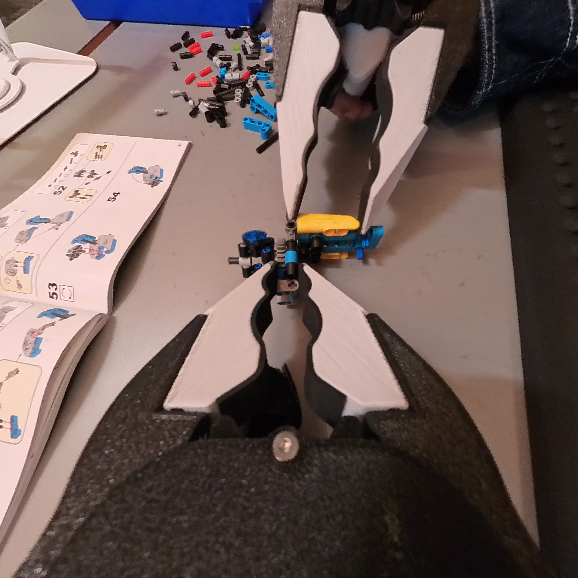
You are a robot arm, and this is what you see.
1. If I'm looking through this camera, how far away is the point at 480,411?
Depth: 141 millimetres.
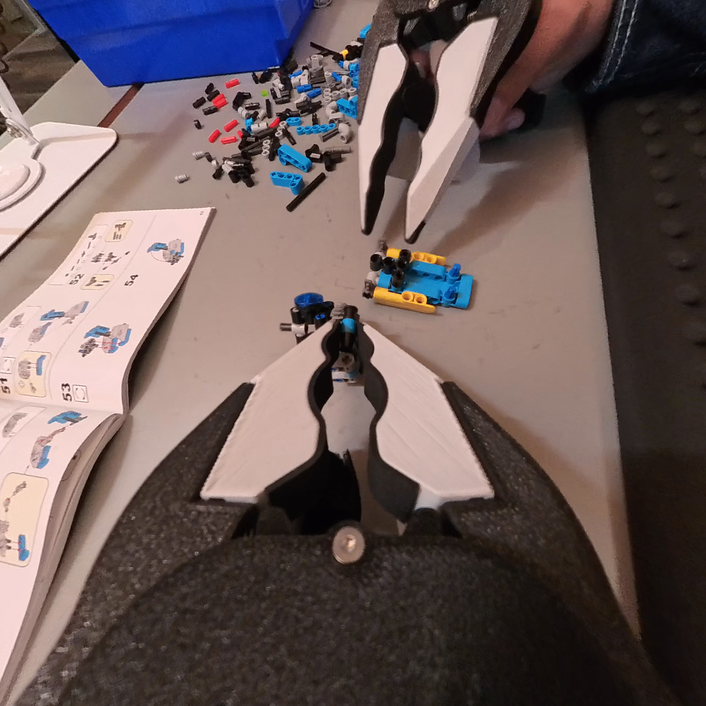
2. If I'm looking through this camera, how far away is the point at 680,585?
Depth: 108 millimetres.
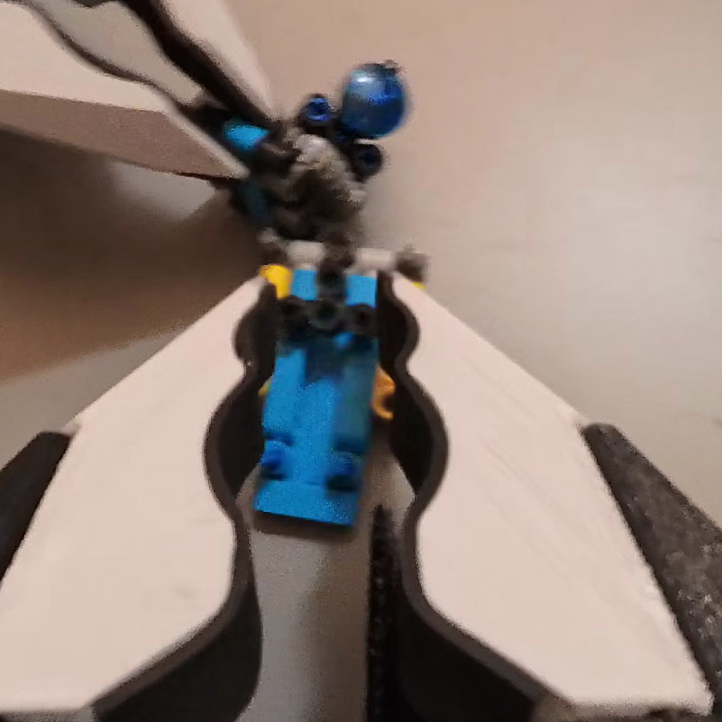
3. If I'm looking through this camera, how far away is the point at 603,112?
Depth: 196 millimetres.
